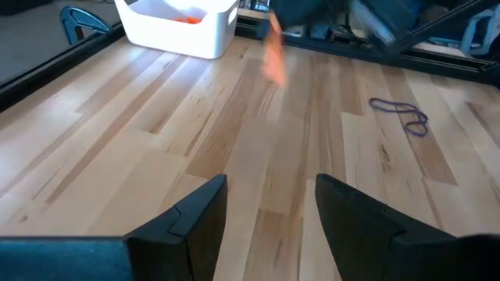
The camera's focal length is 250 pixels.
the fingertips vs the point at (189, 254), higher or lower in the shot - higher
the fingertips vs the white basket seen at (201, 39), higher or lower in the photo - lower
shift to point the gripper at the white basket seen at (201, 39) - 94 mm left and 74 mm up
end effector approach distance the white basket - 354 mm
